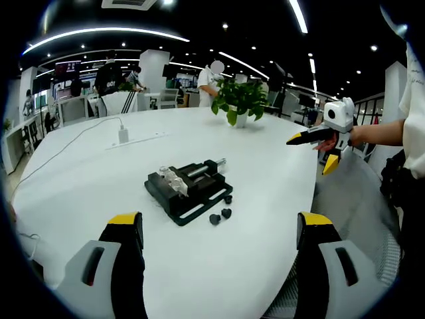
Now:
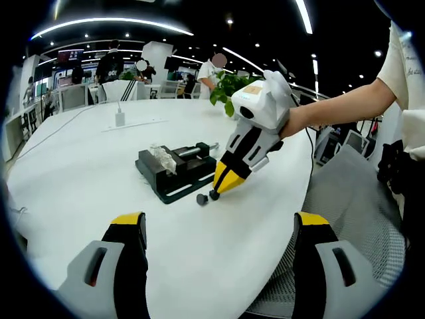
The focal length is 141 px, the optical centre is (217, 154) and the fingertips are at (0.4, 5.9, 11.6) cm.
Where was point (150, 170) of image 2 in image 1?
[162, 195]
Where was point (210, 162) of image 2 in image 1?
[220, 180]
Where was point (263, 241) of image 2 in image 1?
[273, 253]
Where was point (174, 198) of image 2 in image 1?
[187, 220]
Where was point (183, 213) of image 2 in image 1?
[196, 233]
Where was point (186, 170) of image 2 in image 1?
[197, 190]
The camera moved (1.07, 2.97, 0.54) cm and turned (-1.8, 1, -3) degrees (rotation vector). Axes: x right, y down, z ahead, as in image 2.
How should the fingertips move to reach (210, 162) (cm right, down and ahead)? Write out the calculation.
Same point in image 1: (220, 180)
Lens distortion: small
With the camera's turn undone = (220, 180) rotated by (1.8, -1, 3) degrees = (216, 175)
Shift in y = 175 − 162 = 13 px
Pixels from centre = 175 − 154 = 21 px
Depth = (focal length × move down − pixels from centre × move ahead) ÷ shift = (141 × 2.97 − 21 × 0.54) ÷ 13 = (418.77 − 11.34) ÷ 13 = 407.43 ÷ 13 = 31.3 cm
Right of the camera ≈ -1.4 cm
Down from the camera ≈ 1.7 cm
Offset = (right, down, depth) − fingertips = (-1.4, 1.7, 31.3) − (0.4, 5.9, 11.6) = (-1.8, -4.2, 19.7) cm
Is that point where the fingertips would close? no
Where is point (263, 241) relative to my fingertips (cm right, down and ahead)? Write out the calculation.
Same point in image 1: (273, 253)
Lens distortion: too large to triangulate
Depth by eye ≈ 17.2 cm
Right of the camera ≈ 7.0 cm
Down from the camera ≈ 12.9 cm
Offset = (right, down, depth) − fingertips = (7.0, 12.9, 17.2) − (0.4, 5.9, 11.6) = (6.6, 7.0, 5.6) cm
Is that point where the fingertips would close? no
